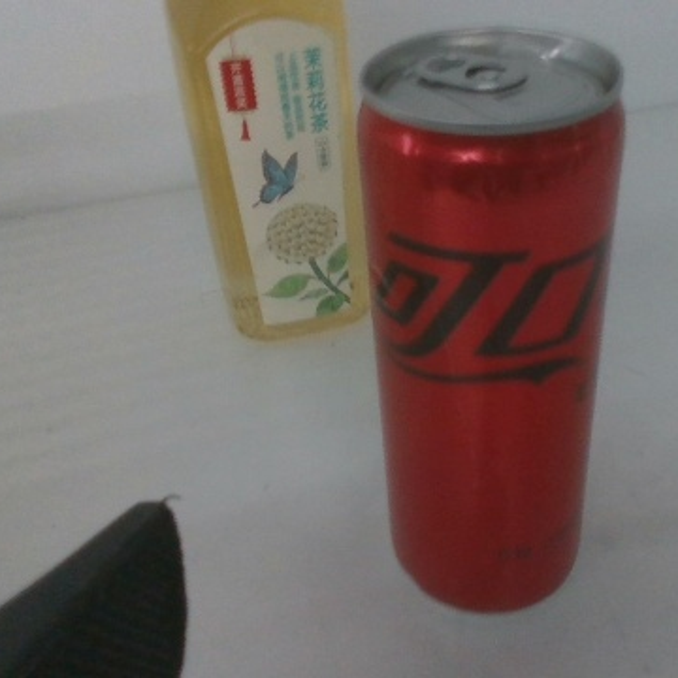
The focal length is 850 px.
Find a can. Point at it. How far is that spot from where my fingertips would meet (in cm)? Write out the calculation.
Where the fingertips would meet: pixel (442, 561), depth ≈ 11.9 cm
Can: pixel (492, 309), depth ≈ 17.7 cm
Ahead = object depth - fingertip depth = 17.7 - 11.9 = 5.8 cm
Right of the fingertips ≈ 1.2 cm
Down from the fingertips ≈ -3.7 cm
Distance = √(ahead² + right² + down²) = √(5.8² + 1.2² + (-3.7)²) = 7.0 cm
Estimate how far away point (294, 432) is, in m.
0.308
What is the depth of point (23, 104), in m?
0.436
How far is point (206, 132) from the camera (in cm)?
30.3
